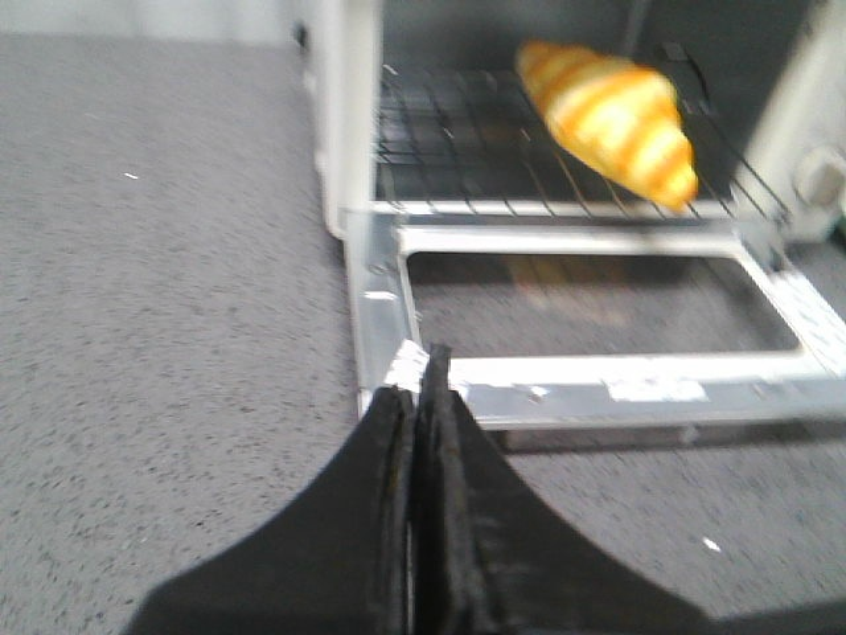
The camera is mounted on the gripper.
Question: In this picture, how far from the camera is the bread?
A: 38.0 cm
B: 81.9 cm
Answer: A

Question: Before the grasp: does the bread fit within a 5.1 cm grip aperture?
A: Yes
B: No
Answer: B

